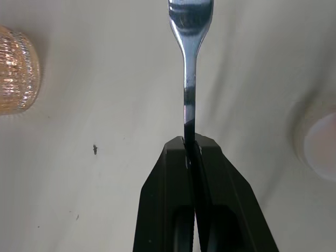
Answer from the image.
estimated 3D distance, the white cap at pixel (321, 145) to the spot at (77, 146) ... 0.154 meters
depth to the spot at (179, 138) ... 0.093 meters
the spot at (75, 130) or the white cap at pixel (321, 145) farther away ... the spot at (75, 130)
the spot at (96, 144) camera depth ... 0.153 meters
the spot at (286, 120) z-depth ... 0.116 meters
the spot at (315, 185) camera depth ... 0.117 meters
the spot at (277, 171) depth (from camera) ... 0.121 meters
